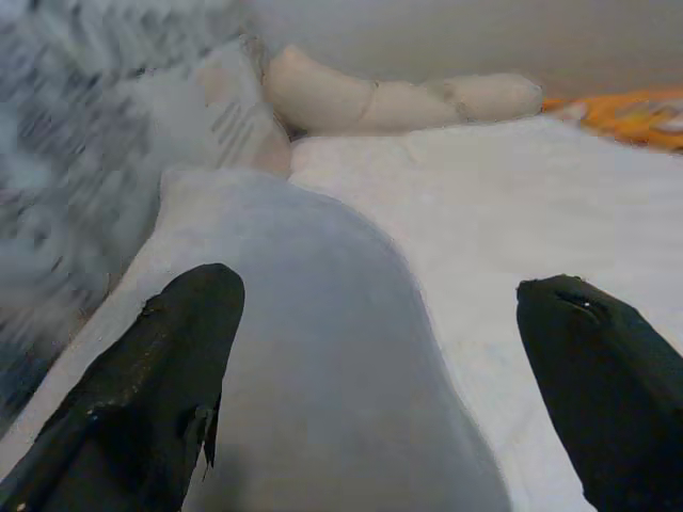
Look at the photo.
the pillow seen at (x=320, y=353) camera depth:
18 centimeters
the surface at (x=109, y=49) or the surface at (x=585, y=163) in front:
the surface at (x=109, y=49)
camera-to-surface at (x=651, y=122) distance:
101 centimeters
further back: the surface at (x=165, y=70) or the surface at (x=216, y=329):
the surface at (x=165, y=70)
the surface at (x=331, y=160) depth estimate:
90 centimeters
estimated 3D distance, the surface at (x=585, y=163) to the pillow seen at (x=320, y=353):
83 centimeters
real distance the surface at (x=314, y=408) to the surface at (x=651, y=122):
117 centimeters
